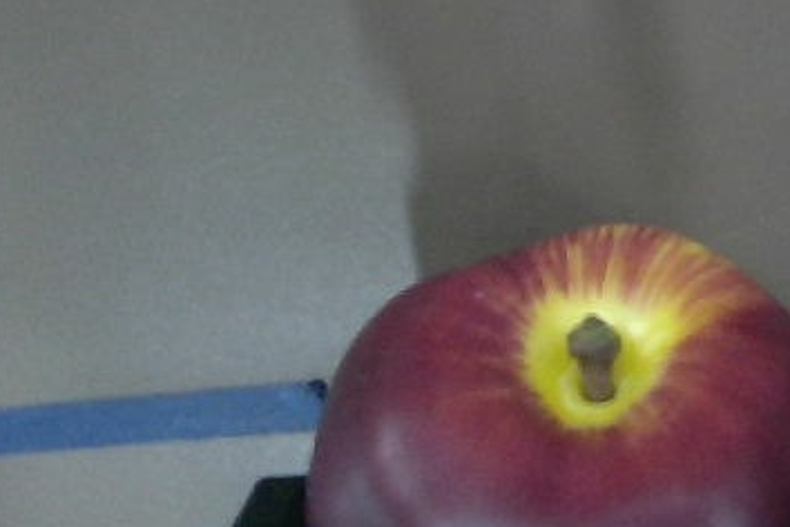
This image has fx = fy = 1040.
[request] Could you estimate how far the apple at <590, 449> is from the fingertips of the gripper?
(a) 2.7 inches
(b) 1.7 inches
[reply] b
